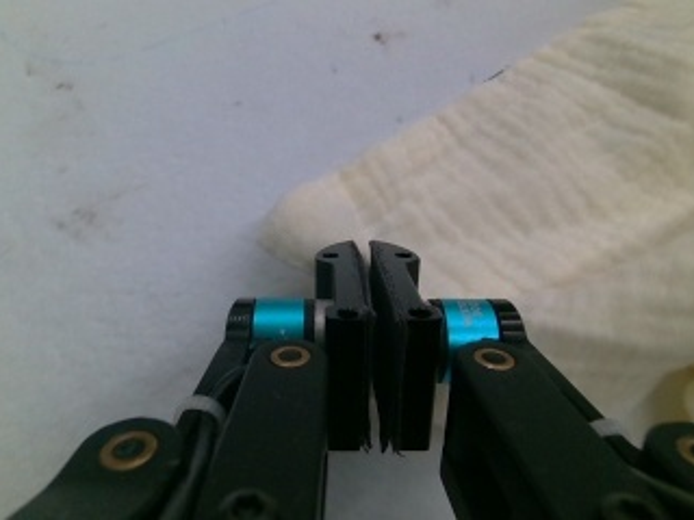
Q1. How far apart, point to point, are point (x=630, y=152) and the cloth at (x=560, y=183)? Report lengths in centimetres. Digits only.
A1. 3.6

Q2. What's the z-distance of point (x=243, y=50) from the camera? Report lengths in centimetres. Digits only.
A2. 16.8

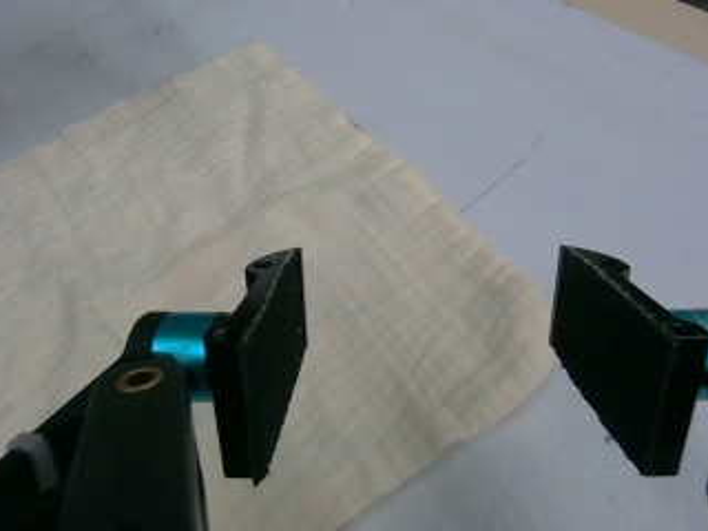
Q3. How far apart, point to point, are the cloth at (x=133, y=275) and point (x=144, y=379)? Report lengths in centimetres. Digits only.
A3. 18.5

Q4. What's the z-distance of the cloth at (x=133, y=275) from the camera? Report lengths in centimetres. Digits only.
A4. 23.9

